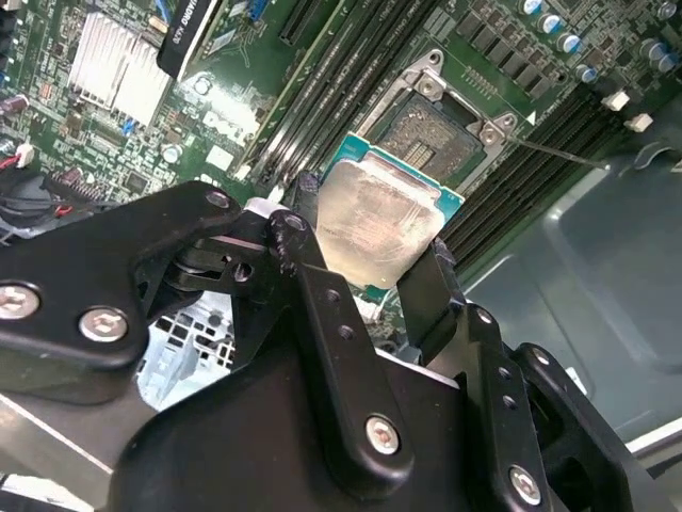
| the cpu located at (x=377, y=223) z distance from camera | 14.2 centimetres |
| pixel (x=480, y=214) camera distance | 27.0 centimetres |
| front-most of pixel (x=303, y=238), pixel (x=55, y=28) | pixel (x=303, y=238) |
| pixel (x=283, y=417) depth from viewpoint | 6.5 centimetres |
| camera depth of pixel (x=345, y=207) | 13.9 centimetres |
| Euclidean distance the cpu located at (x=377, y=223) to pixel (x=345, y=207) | 1.2 centimetres |
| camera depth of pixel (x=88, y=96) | 22.8 centimetres |
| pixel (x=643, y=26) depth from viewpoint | 20.8 centimetres |
